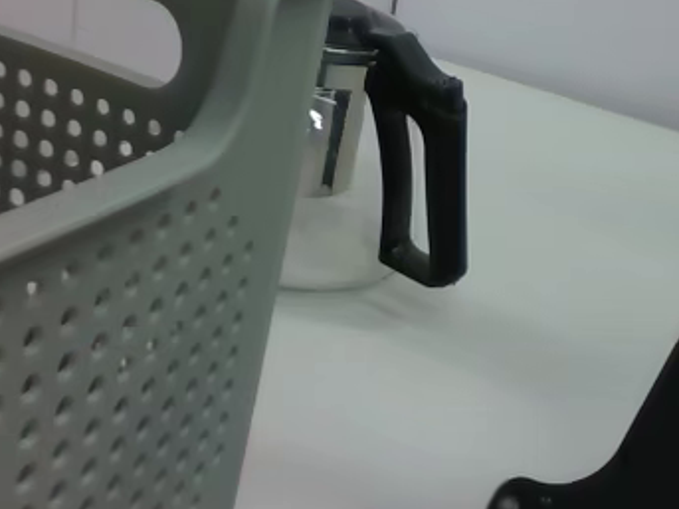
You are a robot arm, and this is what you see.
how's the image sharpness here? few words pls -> Soft and slightly blurry
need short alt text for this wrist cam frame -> Perforated grey basket beside a black-handled metal pot
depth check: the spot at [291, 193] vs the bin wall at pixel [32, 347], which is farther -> the spot at [291, 193]
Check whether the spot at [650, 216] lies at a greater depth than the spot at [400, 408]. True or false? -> true
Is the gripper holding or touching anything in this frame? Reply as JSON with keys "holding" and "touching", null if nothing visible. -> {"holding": null, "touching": null}
